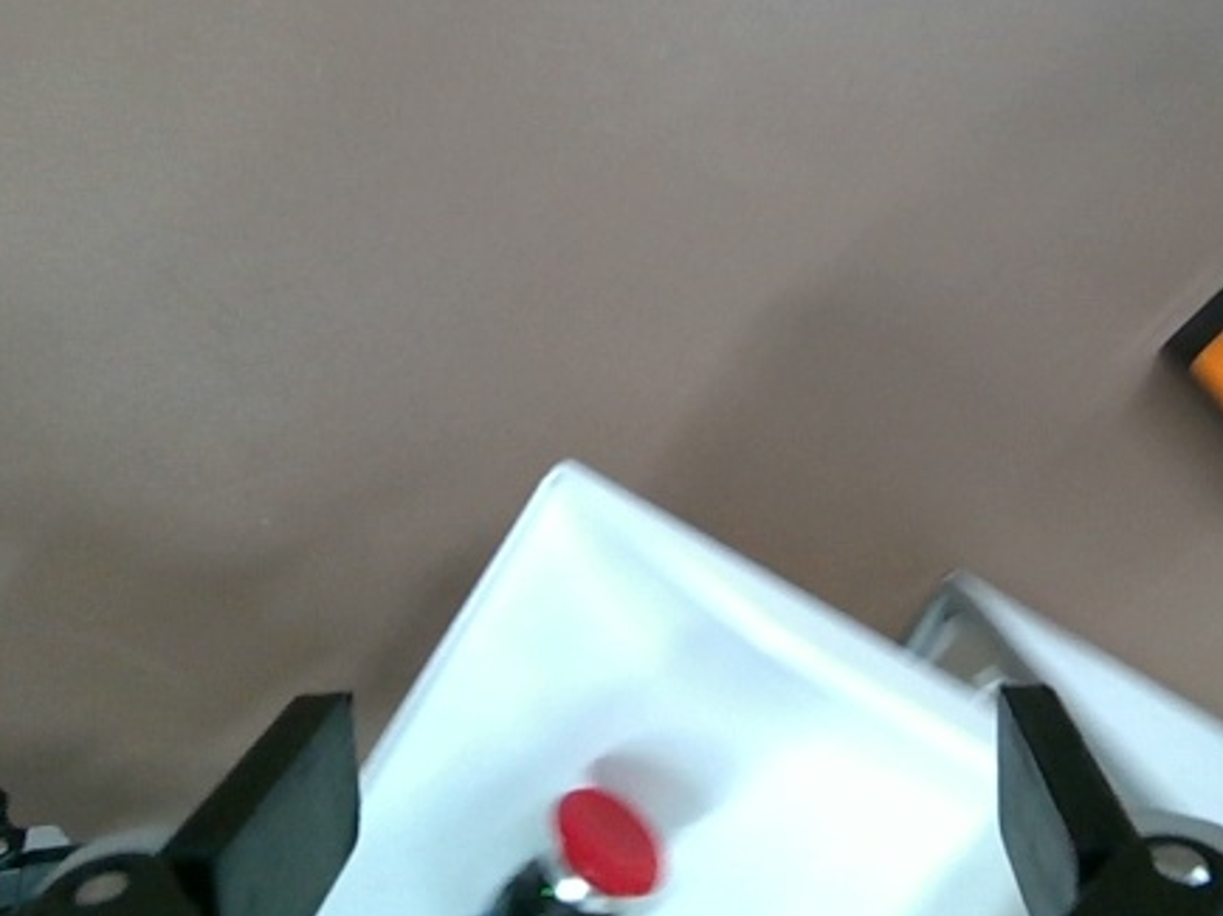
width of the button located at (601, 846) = 37 millimetres
